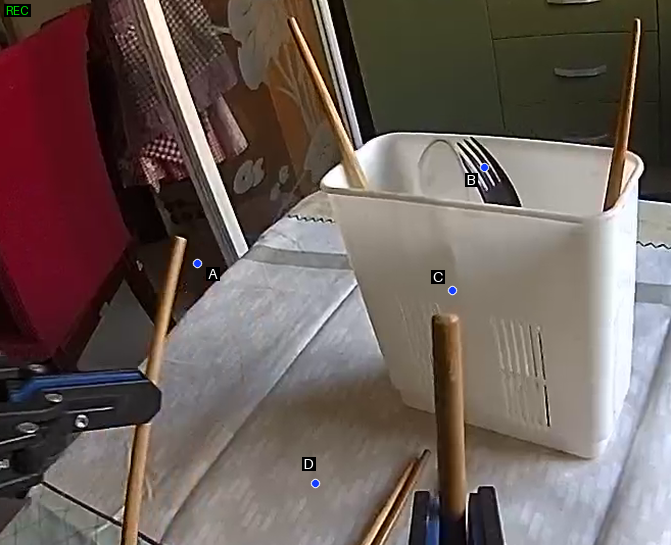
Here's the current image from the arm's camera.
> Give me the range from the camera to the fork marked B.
Its depth is about 0.302 m.
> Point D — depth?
It's roughly 0.355 m from the lens.
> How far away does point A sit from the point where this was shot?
2.152 m or so.
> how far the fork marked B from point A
roughly 1.930 m
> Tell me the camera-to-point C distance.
0.289 m.
